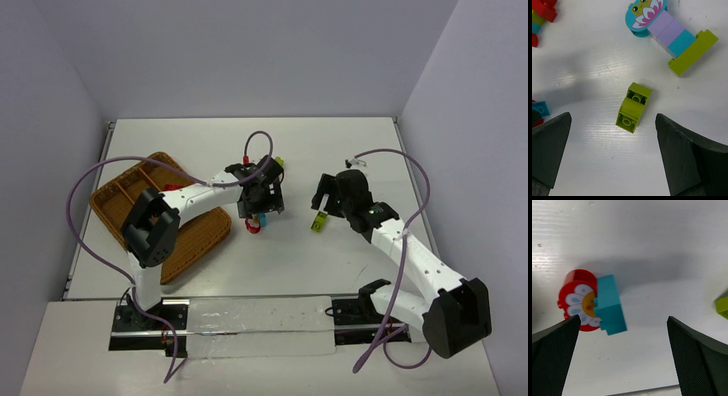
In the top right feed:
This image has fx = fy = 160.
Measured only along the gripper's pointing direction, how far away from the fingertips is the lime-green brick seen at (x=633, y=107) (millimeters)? 54 millimeters
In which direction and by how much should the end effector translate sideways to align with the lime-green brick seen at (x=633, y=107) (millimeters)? Right by 27 millimeters
